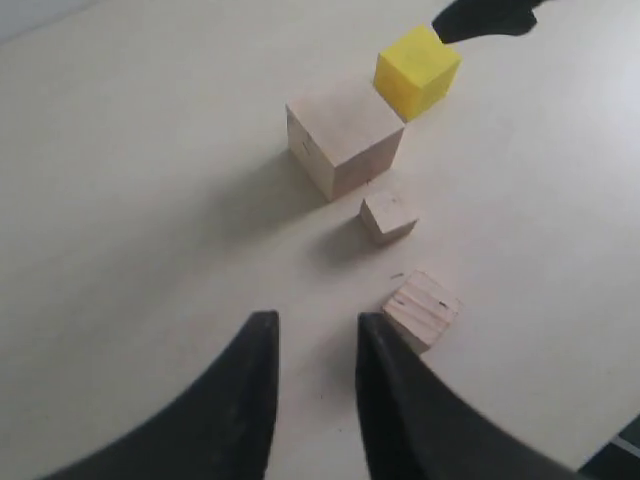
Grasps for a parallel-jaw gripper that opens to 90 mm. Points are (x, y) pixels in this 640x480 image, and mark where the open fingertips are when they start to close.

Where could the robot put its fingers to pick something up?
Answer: [[353, 241], [419, 205]]

